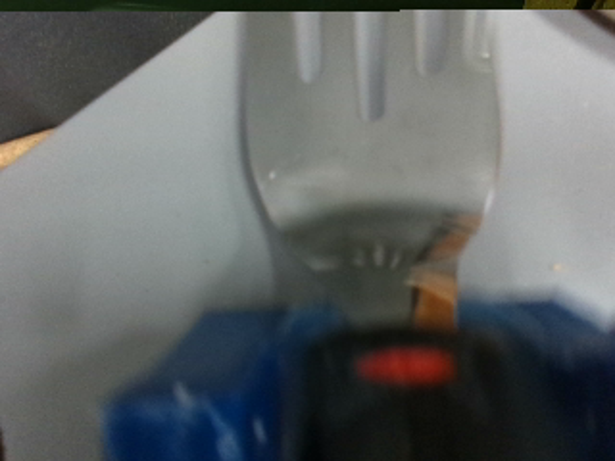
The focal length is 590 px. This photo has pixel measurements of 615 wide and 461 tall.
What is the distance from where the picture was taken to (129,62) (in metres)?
0.342

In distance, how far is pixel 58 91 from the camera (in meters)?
0.344

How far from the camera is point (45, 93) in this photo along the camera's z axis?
34.1 cm

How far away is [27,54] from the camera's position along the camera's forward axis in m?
0.311

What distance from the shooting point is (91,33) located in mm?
313

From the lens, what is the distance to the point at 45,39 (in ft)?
1.002

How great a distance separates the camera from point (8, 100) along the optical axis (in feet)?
1.105

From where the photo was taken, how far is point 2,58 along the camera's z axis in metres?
0.307

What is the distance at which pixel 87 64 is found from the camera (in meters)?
0.332
